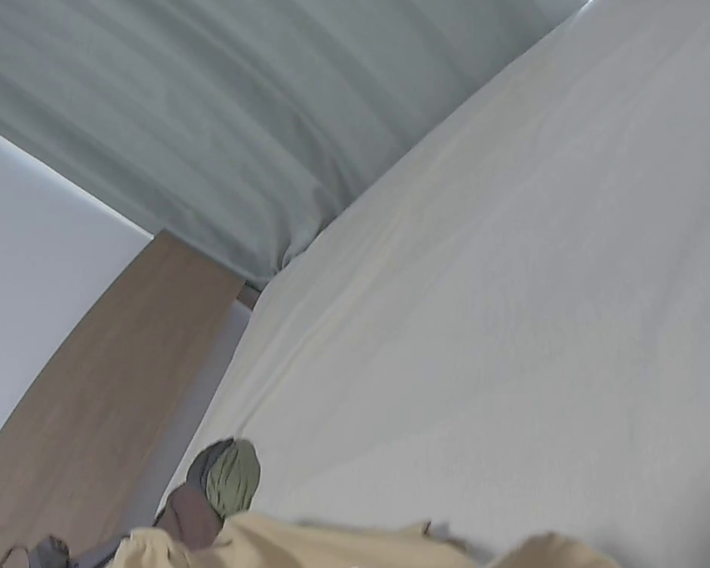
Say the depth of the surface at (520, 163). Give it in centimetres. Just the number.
49.6
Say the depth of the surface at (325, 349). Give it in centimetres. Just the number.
61.3
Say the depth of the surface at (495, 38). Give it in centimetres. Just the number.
93.6
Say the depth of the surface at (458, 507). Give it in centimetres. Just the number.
22.7
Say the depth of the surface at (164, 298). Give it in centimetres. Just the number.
129.3
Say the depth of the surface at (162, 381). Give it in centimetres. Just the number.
111.3
